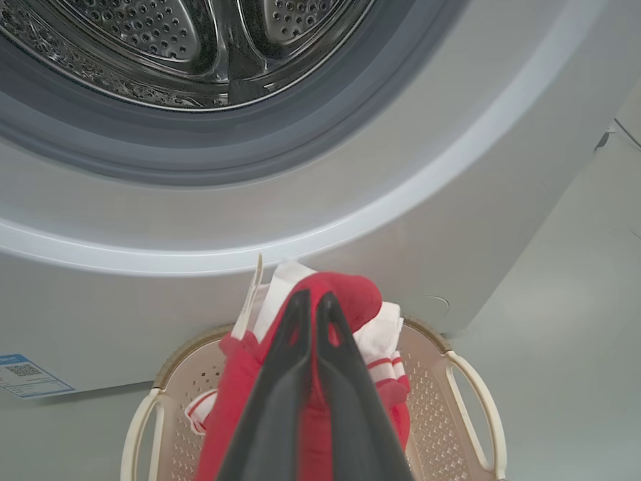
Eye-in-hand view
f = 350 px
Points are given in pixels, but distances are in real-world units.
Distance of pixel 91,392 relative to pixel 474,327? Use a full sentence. The segment joining pixel 474,327 and pixel 91,392 has a length of 19.7 in.
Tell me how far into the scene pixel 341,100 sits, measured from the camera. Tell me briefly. The distance between the lens and pixel 341,100 is 8.5 in.
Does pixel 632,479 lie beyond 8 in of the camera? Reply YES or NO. YES.
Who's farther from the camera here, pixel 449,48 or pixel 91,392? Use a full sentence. Comparing pixel 91,392 and pixel 449,48, the more distant object is pixel 91,392.
